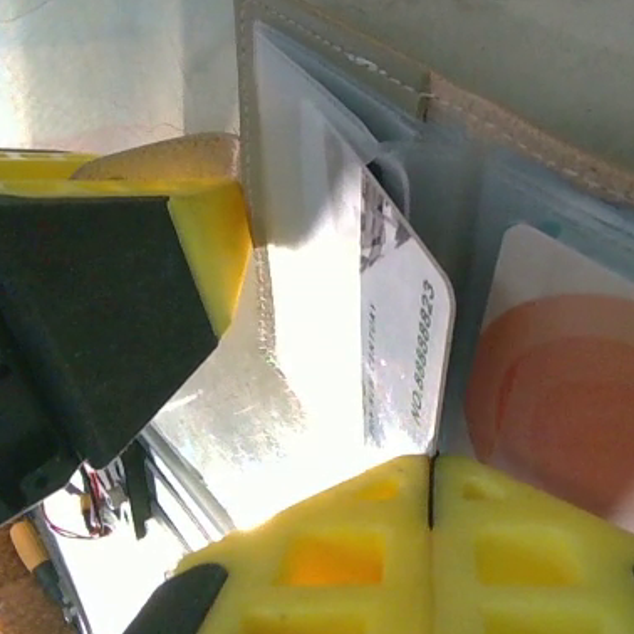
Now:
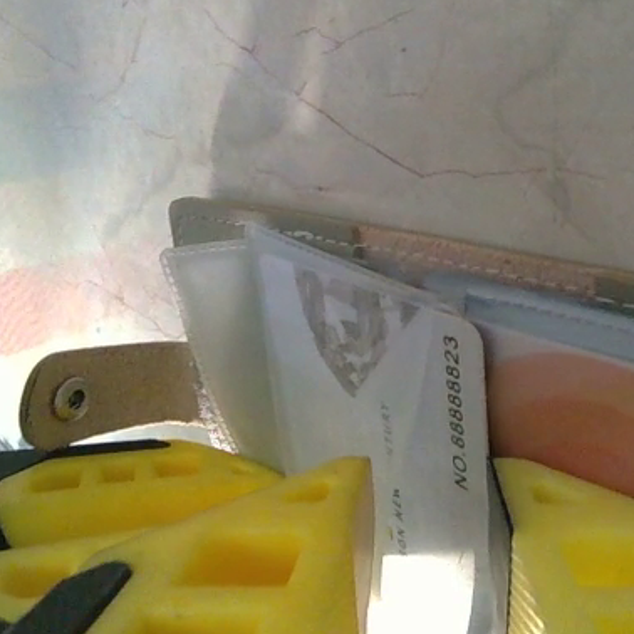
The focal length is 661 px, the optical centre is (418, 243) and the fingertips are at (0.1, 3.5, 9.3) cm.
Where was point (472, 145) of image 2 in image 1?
out of view
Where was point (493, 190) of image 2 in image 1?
out of view
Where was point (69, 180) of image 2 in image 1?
[153, 7]
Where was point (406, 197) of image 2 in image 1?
[623, 0]
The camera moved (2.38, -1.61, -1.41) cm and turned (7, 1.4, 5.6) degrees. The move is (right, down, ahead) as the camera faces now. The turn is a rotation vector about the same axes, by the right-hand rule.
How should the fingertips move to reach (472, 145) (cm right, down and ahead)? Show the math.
In image 1: out of view, so can't triangulate
Depth by eye ≈ 9.2 cm
Right of the camera = (x − centre x) × depth / focal length = (472 − 418) × 9.2 / 661 = 0.8 cm
Down from the camera = (y − centre y) × depth / focal length = (145 − 243) × 9.2 / 661 = -1.4 cm
From the fingertips = (right, down, depth) − fingertips = (0.8, -1.4, 9.2) − (0.1, 3.5, 9.3) = (0.7, -4.9, -0.1) cm
Between the fingers? no
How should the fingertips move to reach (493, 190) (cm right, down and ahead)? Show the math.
In image 1: out of view, so can't triangulate
Depth by eye ≈ 9.1 cm
Right of the camera = (x − centre x) × depth / focal length = (493 − 418) × 9.1 / 661 = 1.0 cm
Down from the camera = (y − centre y) × depth / focal length = (190 − 243) × 9.1 / 661 = -0.7 cm
From the fingertips = (right, down, depth) − fingertips = (1.0, -0.7, 9.1) − (0.1, 3.5, 9.3) = (0.9, -4.2, -0.2) cm
Between the fingers? no
